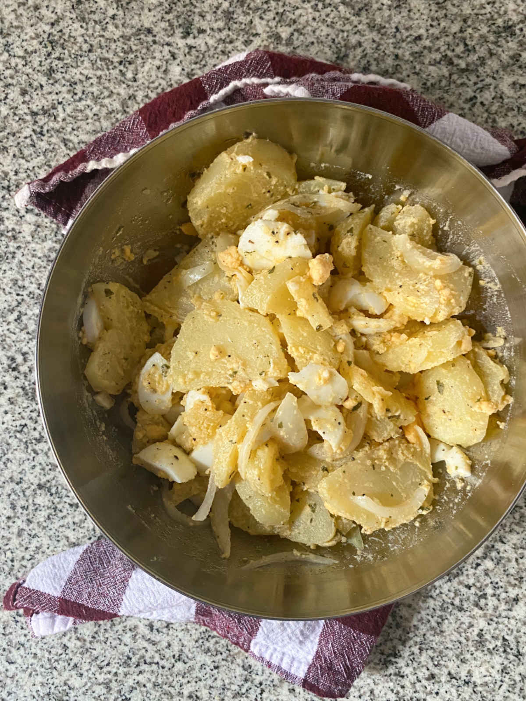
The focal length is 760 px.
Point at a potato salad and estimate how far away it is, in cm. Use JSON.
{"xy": [295, 358], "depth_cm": 38.1}
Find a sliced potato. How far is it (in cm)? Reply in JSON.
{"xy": [226, 348], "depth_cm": 38.6}
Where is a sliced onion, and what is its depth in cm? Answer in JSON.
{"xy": [289, 559], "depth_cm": 41.1}
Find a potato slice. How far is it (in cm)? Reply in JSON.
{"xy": [380, 486], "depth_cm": 39.0}
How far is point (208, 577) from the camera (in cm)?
39.3
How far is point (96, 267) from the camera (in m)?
0.40
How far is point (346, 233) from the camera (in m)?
0.40
